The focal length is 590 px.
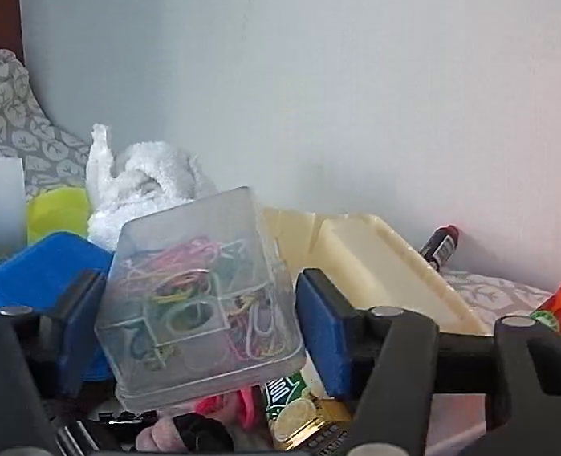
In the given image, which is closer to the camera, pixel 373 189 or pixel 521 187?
pixel 521 187

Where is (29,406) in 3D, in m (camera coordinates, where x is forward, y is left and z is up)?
(0.066, 0.030, -0.023)

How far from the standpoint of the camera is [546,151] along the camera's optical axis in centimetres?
28.2

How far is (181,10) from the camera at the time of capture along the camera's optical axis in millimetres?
328

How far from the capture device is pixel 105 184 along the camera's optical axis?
26.4 centimetres

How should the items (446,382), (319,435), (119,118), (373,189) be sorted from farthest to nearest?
(119,118)
(373,189)
(319,435)
(446,382)

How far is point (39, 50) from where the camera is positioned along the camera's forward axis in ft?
1.253

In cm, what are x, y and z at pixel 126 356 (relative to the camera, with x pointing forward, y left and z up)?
(11.4, 3.0, -2.6)

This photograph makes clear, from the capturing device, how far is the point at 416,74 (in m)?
0.293

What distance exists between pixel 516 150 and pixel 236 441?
199mm

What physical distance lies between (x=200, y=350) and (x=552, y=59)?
232 mm

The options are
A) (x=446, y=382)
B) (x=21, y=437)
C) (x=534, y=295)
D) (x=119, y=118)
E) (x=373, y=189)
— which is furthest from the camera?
(x=119, y=118)

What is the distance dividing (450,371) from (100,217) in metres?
0.202

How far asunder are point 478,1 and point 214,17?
5.91 inches

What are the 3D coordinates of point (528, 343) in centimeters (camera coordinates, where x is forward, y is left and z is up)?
(8.7, -4.0, -1.9)

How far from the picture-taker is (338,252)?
0.819 feet

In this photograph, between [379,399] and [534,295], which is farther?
[534,295]

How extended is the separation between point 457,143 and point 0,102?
11.59 inches

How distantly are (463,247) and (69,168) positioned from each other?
25.4cm

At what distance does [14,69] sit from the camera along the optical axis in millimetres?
369

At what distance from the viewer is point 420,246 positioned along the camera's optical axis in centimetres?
33.7

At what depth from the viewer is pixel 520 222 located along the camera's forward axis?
30.5 centimetres

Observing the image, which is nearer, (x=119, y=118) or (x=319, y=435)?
(x=319, y=435)
